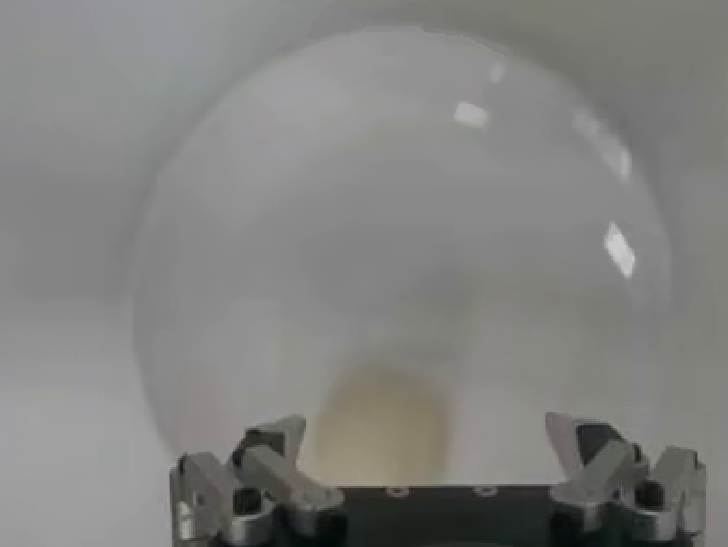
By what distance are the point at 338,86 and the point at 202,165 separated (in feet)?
0.281

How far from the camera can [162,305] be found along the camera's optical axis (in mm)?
341

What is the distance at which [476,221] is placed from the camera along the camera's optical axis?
1.195 ft

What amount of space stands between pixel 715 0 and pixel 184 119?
33.8cm

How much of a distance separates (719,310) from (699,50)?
16.9cm

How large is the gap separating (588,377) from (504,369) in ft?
0.182

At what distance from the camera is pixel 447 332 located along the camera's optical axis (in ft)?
1.197

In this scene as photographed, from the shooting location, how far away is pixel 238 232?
1.133 feet

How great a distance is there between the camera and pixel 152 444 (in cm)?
34.8

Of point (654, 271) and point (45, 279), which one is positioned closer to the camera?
point (45, 279)

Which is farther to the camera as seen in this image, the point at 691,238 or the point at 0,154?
the point at 691,238

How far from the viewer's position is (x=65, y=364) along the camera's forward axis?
0.341m

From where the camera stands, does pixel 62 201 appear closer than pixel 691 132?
Yes

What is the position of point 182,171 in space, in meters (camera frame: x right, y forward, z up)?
(-0.097, 0.337, 0.055)

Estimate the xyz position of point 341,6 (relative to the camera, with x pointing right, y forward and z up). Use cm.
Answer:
(-1.2, 35.3, 15.1)

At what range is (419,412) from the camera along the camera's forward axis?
36.4cm

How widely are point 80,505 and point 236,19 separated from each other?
28.1cm

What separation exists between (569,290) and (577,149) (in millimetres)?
85

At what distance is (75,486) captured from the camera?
344 mm

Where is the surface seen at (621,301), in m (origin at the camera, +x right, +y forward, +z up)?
(0.162, 0.376, -0.017)

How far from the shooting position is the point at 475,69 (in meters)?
0.357
